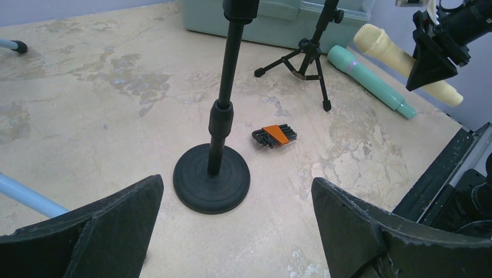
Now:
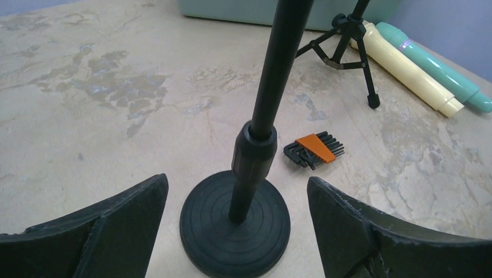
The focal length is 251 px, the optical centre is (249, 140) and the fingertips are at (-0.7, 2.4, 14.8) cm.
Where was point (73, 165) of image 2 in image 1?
[100, 132]
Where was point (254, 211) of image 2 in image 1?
[225, 169]
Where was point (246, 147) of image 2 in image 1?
[215, 113]
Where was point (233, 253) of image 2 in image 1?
[208, 193]
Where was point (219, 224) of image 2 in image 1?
[200, 175]
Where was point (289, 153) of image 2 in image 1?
[255, 136]
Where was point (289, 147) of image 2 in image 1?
[256, 132]
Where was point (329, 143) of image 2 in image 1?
[287, 132]
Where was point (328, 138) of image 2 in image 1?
[286, 129]
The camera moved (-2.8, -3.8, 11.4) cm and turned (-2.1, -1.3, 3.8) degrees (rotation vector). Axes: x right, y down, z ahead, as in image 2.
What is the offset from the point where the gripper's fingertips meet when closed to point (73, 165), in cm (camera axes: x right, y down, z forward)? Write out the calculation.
Match in image 1: (100, 132)
Lens distortion: small
Without the rotation = (100, 132) rotated by (2.1, 1.3, -3.8) degrees = (107, 133)
Disparity in x = 107 - 73 = 34 px
Pixels from centre = 107 - 249 = -142 px
Depth = (focal length * move right - pixels from centre * move ahead) / disparity = (251 * (-2.8) - (-142) * 11.4) / 34 = (-702.8 - (-1618.8)) / 34 = 916 / 34 = 26.9 cm
Right of the camera: about -19.1 cm
Down from the camera: about 2.8 cm
Offset = (right, down, depth) - fingertips = (-19.1, 2.8, 26.9) - (-0.7, 2.4, 14.8) = (-18.4, 0.4, 12.1) cm
Between the fingers? no
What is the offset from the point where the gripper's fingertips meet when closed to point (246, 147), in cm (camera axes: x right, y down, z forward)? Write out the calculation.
Match in image 1: (215, 113)
Lens distortion: small
Without the rotation = (215, 113) rotated by (2.1, 1.3, -3.8) degrees = (219, 106)
Disparity in y = 106 - 147 = -41 px
Pixels from centre = 106 - 140 = -34 px
Depth = (focal length * move down - pixels from centre * move ahead) / disparity = (251 * (-3.8) - (-34) * 11.4) / (-41) = (-953.8 - (-387.6)) / (-41) = -566.2 / (-41) = 13.8 cm
Right of the camera = (x - centre x) * depth / focal length = (246 - 249) * 13.8 / 251 = -0.2 cm
Down from the camera = (y - centre y) * depth / focal length = (147 - 140) * 13.8 / 251 = 0.4 cm
Offset = (right, down, depth) - fingertips = (-0.2, 0.4, 13.8) - (-0.7, 2.4, 14.8) = (0.5, -2.0, -1.0) cm
Between the fingers? no
